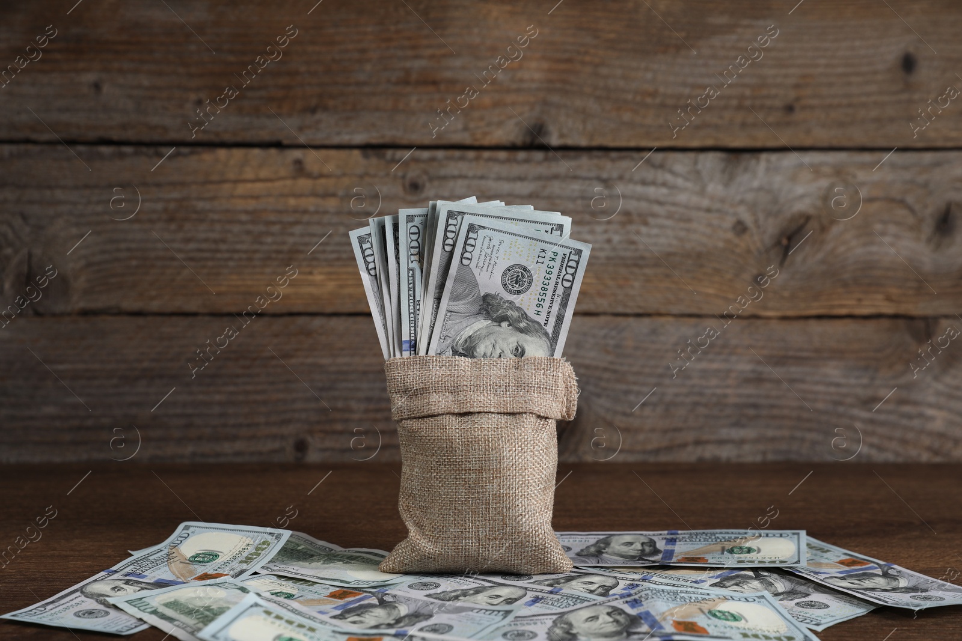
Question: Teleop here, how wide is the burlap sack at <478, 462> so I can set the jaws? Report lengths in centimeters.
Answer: Roughly 10.7 cm.

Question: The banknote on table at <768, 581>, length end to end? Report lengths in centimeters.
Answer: Roughly 14.0 cm.

